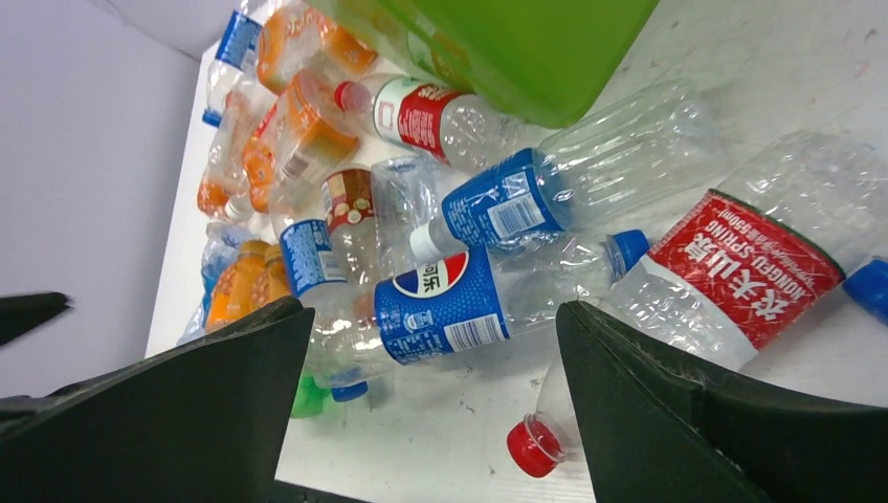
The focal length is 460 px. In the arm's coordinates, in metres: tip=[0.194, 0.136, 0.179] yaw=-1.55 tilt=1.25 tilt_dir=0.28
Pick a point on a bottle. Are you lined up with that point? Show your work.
Bottle: at (781, 230)
Where the gripper would land, going straight down: (610, 343)
Gap right in the picture ≈ 0.098 m
Gap up in the picture ≈ 0.041 m
Picture right, in the arm's axes = (cos(yaw), sin(yaw)) = (cos(-1.55), sin(-1.55)) = (0.021, -1.000)
Picture up, in the arm's axes = (-sin(yaw), cos(yaw)) = (1.000, 0.021)
Move = gap right × picture right + gap up × picture up = 0.098 × (0.021, -1.000) + 0.041 × (1.000, 0.021) = (0.043, -0.097) m
New position = tip + move = (0.194, 0.136) + (0.043, -0.097) = (0.237, 0.039) m
Length of the move = √(0.043² + (-0.097)²) = 0.106 m
Lined up (within 0.02 m)? 0.106 ≥ 0.02, so no
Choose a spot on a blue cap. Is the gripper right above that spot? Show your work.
Blue cap: at (864, 287)
Where the gripper would land, going straight down: (610, 343)
Gap right in the picture ≈ 0.122 m
Gap up in the picture ≈ 0.016 m
Picture right, in the arm's axes = (cos(yaw), sin(yaw)) = (cos(-1.55), sin(-1.55)) = (0.021, -1.000)
Picture up, in the arm's axes = (-sin(yaw), cos(yaw)) = (1.000, 0.021)
Move = gap right × picture right + gap up × picture up = 0.122 × (0.021, -1.000) + 0.016 × (1.000, 0.021) = (0.019, -0.122) m
New position = tip + move = (0.194, 0.136) + (0.019, -0.122) = (0.213, 0.014) m
Length of the move = √(0.019² + (-0.122)²) = 0.123 m
Lined up (within 0.02 m)? 0.123 ≥ 0.02, so no
